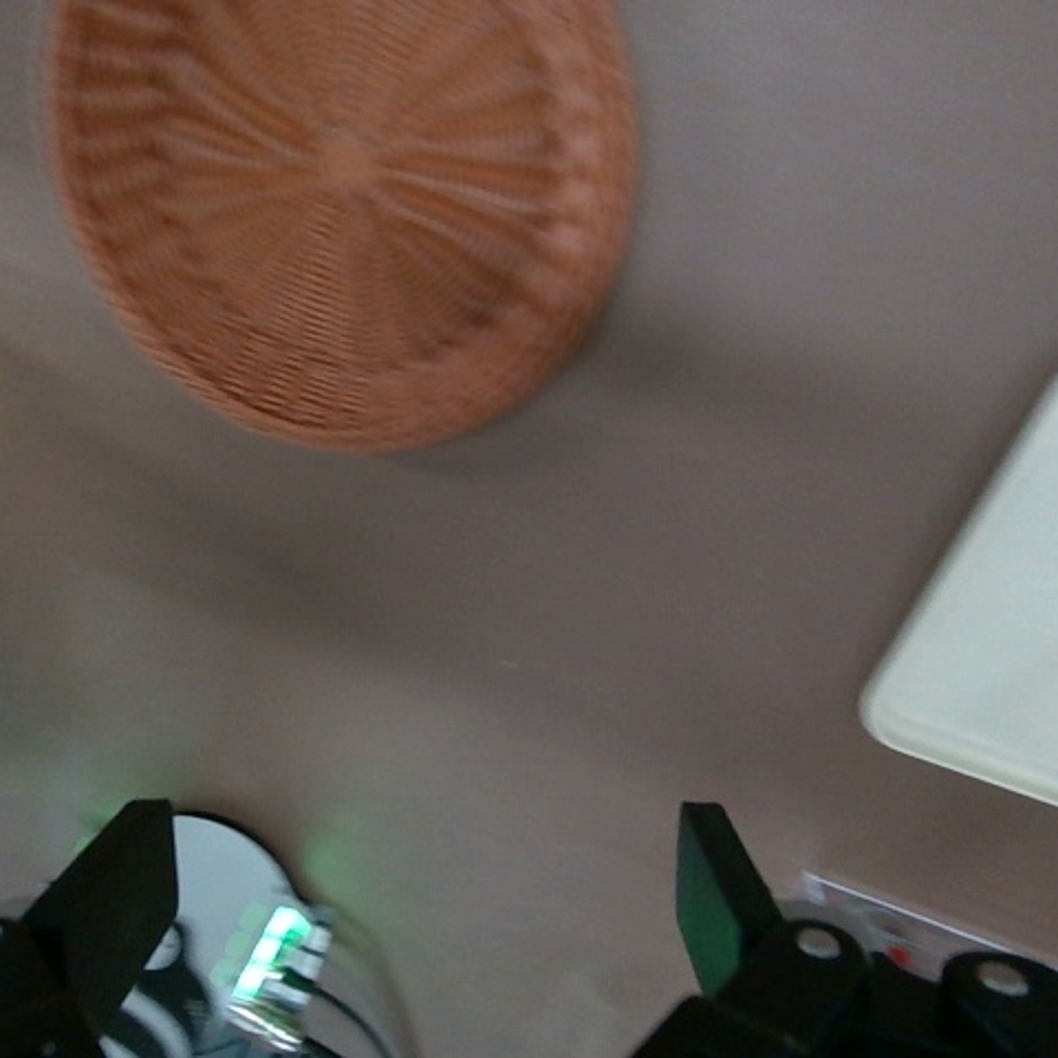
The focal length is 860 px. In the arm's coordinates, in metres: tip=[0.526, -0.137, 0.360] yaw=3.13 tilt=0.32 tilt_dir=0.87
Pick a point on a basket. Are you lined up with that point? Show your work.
Basket: pixel (338, 212)
Where the gripper would land: (601, 385)
Error right in the picture ~ -0.143 m
Error up in the picture ~ 0.093 m
Picture right, in the arm's axes = (cos(yaw), sin(yaw)) = (cos(3.13), sin(3.13)) = (-1.000, 0.012)
Picture up, in the arm's axes = (-sin(yaw), cos(yaw)) = (-0.012, -1.000)
Move = error right * picture right + error up * picture up = -0.143 * (-1.000, 0.012) + 0.093 * (-0.012, -1.000) = (0.142, -0.095) m
Goal = tip + move = (0.526, -0.137) + (0.142, -0.095) = (0.668, -0.232) m
Distance to move = sqrt(0.142**2 + (-0.095)**2) = 0.171 m
Lined up (within 0.02 m)? 0.171 >= 0.02, so no
